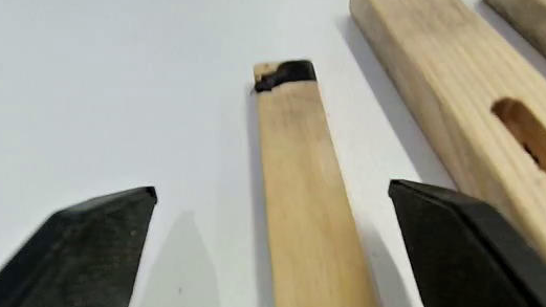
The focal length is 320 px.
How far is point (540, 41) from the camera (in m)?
0.15
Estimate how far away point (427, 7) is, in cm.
15.0
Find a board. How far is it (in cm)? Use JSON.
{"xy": [490, 115], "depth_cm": 11.3}
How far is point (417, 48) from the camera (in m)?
0.14
